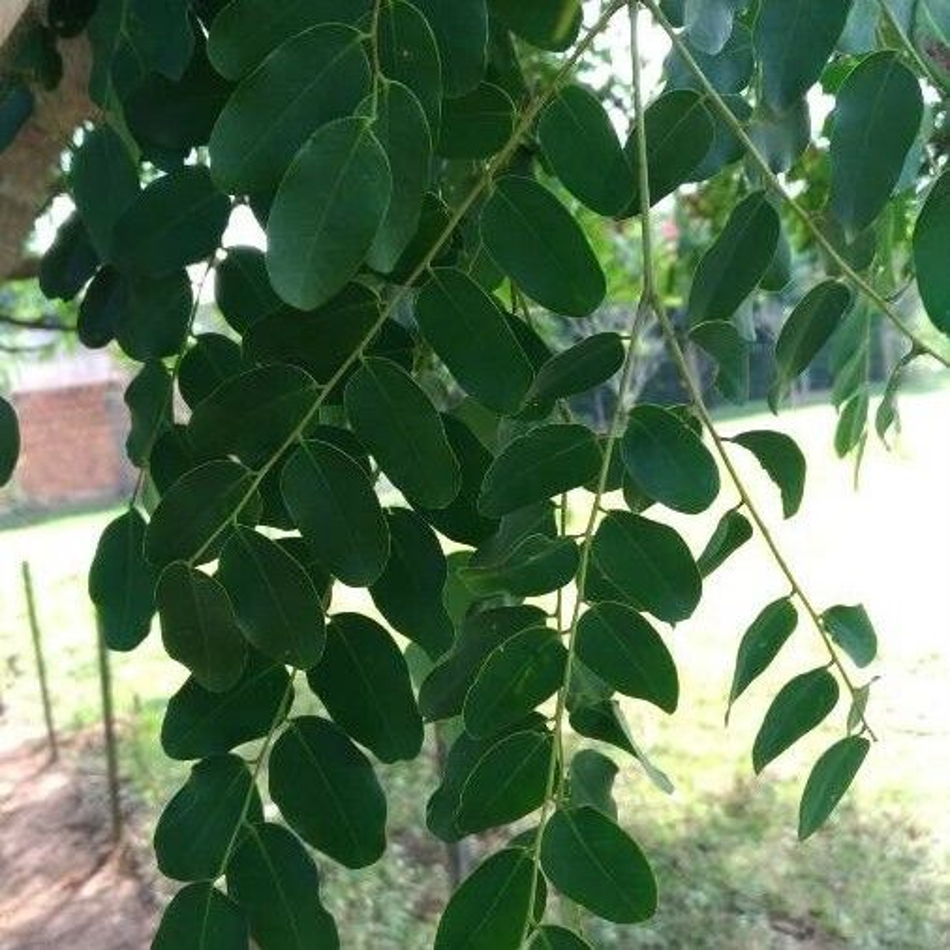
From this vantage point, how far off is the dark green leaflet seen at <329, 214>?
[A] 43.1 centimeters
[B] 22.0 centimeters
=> A
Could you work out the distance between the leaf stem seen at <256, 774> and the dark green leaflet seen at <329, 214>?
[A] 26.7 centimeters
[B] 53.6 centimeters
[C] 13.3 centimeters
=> C
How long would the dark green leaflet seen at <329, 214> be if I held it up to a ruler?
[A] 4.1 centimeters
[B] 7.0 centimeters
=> A
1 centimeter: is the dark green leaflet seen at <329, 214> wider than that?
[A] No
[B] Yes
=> B
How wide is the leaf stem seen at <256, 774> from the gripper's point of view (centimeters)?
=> 0.2 centimeters
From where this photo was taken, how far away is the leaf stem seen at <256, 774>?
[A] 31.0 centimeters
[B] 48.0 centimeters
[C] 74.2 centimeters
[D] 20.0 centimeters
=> B
